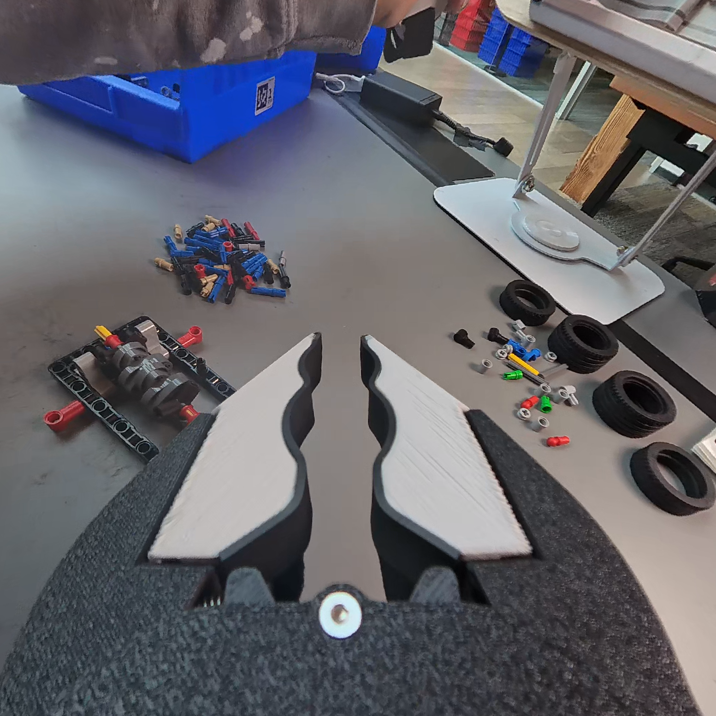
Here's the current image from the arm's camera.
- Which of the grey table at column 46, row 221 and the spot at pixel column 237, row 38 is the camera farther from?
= grey table at column 46, row 221
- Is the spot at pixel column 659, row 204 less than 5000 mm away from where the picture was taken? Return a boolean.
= True
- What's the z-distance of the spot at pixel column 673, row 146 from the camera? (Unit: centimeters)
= 132.9
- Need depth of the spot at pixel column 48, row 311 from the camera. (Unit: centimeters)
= 21.3
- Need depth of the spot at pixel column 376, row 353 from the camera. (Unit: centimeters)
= 12.0
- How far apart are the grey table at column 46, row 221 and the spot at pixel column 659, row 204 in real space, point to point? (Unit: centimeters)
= 347.6
